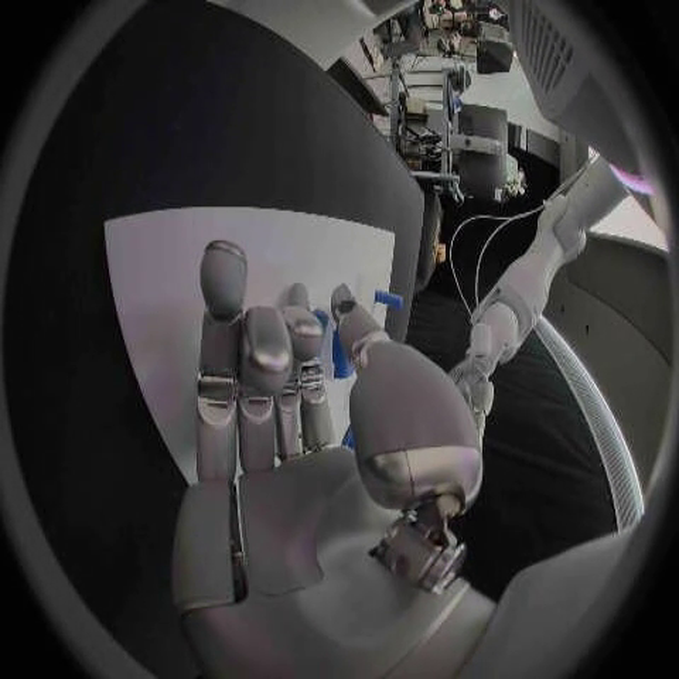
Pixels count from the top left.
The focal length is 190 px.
depth of point (333, 354)
In cm, please. Answer in a sentence.
=> Its depth is about 19 cm.
depth of point (416, 310)
In cm, please. Answer in a sentence.
=> Its depth is about 220 cm.
depth of point (245, 224)
In cm, please. Answer in a sentence.
=> Its depth is about 10 cm.
